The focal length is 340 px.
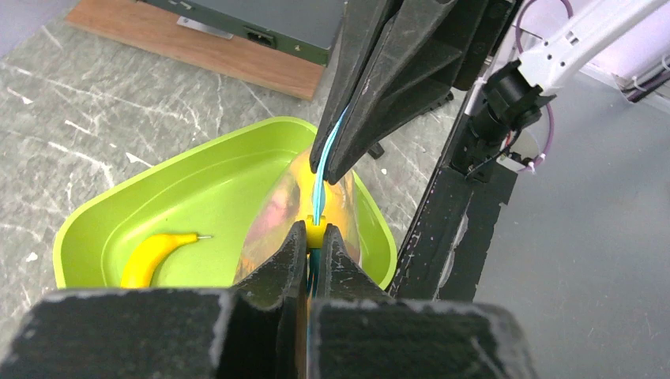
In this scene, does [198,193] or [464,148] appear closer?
[198,193]

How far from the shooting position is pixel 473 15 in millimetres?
132

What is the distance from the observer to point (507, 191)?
56.1 cm

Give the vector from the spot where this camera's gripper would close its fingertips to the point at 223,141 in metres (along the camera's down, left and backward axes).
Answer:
(-0.083, 0.140, -0.301)

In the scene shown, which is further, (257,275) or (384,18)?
(384,18)

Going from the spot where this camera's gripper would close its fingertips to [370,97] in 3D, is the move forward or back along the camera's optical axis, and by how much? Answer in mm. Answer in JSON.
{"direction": "back", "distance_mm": 24}

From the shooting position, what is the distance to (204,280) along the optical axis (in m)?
0.455

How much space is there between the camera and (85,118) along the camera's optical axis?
1.717ft

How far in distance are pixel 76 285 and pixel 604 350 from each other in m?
0.700

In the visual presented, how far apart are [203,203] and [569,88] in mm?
712

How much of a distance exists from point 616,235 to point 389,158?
0.398 metres

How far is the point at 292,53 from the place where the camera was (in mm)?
350

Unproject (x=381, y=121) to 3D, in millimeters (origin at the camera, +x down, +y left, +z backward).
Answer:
(-30, -21, -149)

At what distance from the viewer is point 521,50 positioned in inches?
26.15

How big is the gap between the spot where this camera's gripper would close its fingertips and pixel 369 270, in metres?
0.324

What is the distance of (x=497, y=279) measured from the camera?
504 mm

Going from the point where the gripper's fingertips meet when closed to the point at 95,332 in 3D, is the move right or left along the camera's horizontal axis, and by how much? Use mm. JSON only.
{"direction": "left", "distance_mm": 16}

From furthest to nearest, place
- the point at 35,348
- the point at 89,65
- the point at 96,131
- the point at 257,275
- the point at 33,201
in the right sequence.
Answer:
the point at 89,65, the point at 96,131, the point at 33,201, the point at 257,275, the point at 35,348

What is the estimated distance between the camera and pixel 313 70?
59.7cm

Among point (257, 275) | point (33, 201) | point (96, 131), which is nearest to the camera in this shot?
point (257, 275)

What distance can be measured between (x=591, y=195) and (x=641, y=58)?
12.13 inches

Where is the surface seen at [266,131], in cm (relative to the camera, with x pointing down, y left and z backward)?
(-8.4, 9.4, -47.7)

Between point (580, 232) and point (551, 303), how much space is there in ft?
0.447

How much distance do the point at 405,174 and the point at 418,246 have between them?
120mm

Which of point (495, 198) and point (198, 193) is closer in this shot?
point (198, 193)

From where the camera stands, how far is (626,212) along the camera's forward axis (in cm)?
57.7

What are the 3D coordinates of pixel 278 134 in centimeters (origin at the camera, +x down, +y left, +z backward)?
(-8.2, 8.0, -48.9)
